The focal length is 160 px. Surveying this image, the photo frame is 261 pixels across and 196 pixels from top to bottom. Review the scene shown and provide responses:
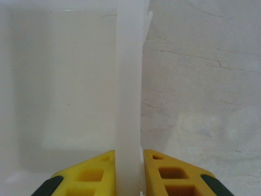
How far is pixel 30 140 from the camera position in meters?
0.149

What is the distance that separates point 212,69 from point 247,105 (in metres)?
0.042

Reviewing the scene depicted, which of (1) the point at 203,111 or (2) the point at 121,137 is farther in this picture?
(1) the point at 203,111

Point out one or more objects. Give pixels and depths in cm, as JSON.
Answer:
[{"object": "bare table", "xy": [195, 81], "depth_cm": 13.5}, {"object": "containers", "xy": [129, 81], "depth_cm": 6.5}]

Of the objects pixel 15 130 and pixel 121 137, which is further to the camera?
pixel 15 130

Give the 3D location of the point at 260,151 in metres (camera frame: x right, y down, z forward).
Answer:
(0.116, 0.046, 0.140)

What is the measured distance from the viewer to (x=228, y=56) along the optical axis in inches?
5.19

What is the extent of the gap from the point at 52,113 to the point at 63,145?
0.103ft

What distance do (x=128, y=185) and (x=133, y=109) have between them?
0.108 ft

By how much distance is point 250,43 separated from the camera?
130mm

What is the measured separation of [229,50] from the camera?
0.131 m

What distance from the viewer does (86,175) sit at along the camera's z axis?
0.071 m

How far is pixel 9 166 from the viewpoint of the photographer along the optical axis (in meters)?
0.153

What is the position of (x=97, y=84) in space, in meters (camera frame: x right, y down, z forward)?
(-0.027, -0.012, 0.138)

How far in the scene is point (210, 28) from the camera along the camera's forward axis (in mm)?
130

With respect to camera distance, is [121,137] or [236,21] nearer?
[121,137]

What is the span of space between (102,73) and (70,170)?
0.088 meters

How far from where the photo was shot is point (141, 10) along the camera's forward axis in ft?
0.208
